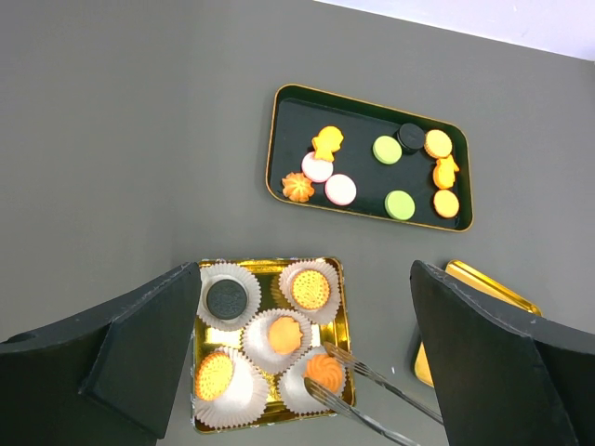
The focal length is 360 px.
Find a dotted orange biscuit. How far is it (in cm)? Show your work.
Location: (216, 371)
Opposite edges: (207, 401), (220, 352)
Size in the image = sqrt((220 - 207)**2 + (401 - 352)**2) = 51 px
Actual size ~ 4.9 cm
Depth = focal length * actual size / size in the image = 360 * 4.9 / 51 = 34.6 cm
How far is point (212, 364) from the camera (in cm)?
37.3
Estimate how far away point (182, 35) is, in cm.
51.6
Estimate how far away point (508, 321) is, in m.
0.084
